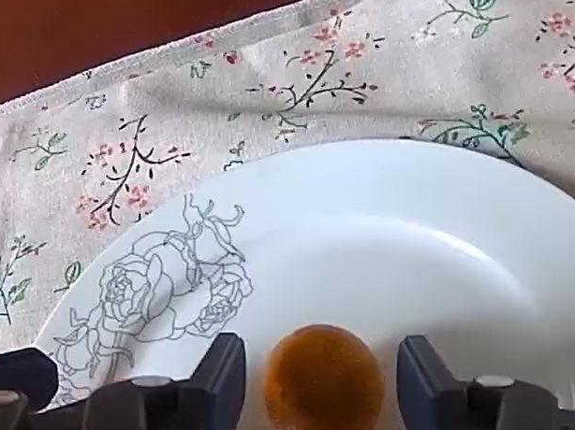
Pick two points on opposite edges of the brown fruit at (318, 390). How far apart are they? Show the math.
True size ~ 2.5 cm
Edge pixels: (268, 415), (375, 362)
Size in the image = sqrt((375 - 268)**2 + (415 - 362)**2) = 119 px
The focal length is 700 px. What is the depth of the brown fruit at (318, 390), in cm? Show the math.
Depth = focal length * true size / size in the image = 700 * 2.5 / 119 = 14.7 cm
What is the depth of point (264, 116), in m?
0.281
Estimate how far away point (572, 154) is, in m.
0.226
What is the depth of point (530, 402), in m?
0.089
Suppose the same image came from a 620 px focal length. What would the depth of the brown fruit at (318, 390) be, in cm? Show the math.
Depth = focal length * true size / size in the image = 620 * 2.5 / 119 = 13.0 cm
